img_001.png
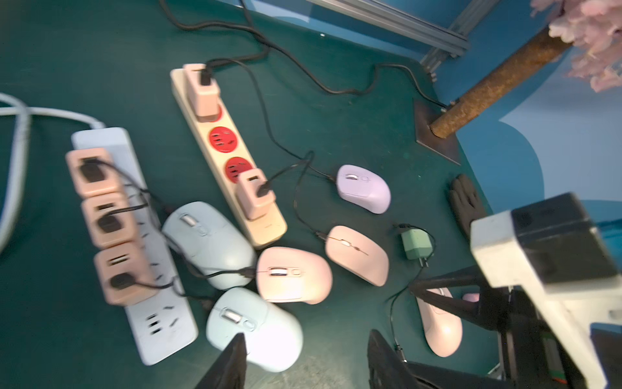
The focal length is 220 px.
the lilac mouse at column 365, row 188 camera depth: 34.5 centimeters
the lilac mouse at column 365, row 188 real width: 5.5 centimeters
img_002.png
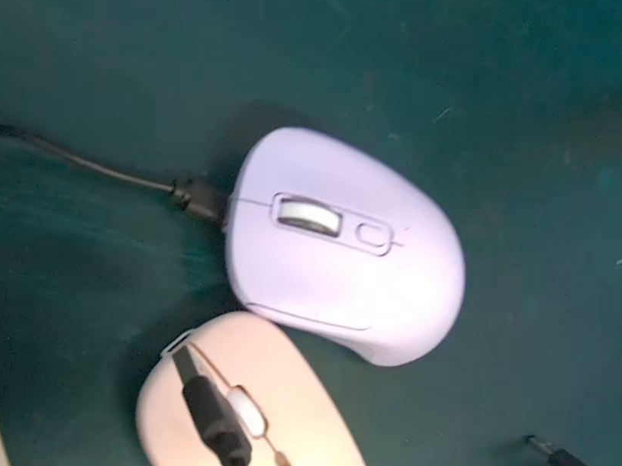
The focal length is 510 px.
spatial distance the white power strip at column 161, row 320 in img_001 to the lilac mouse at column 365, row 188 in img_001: 29.7 centimeters
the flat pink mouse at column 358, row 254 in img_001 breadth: 5.6 centimeters
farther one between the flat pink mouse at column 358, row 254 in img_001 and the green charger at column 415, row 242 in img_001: the green charger
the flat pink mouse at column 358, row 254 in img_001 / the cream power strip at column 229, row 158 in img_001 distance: 21.2 centimeters
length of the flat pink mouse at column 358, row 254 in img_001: 10.7 centimeters
